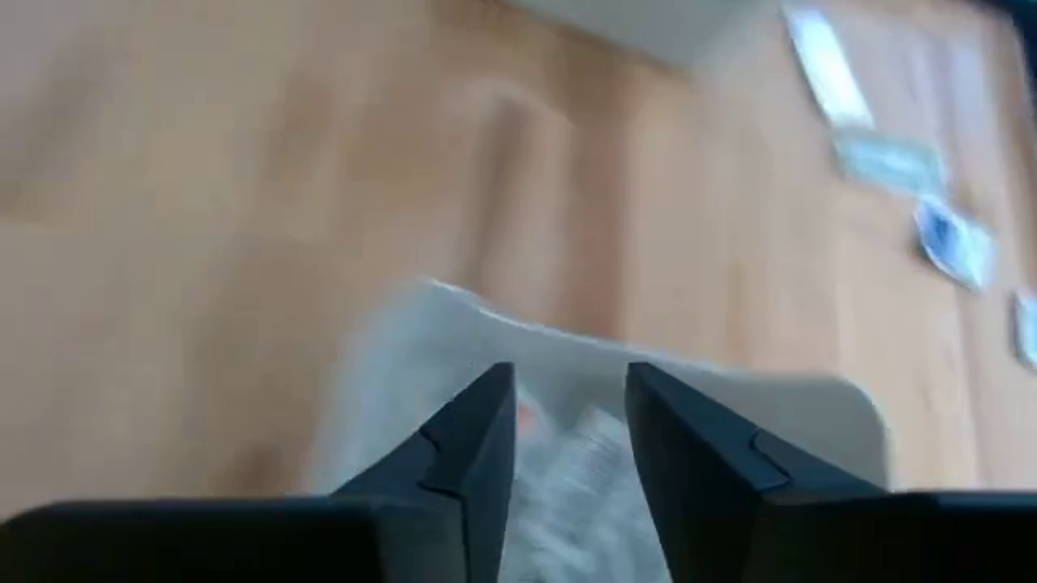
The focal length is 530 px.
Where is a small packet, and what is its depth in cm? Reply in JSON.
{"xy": [960, 248], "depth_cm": 34.4}
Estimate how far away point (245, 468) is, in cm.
21.4
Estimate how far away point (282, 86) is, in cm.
26.8
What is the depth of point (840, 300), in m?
0.310
